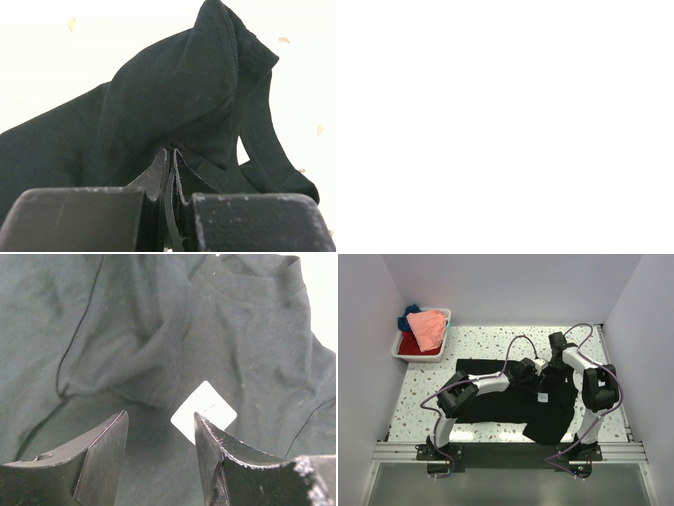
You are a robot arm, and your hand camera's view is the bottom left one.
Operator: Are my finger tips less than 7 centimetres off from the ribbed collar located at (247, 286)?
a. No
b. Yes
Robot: a. No
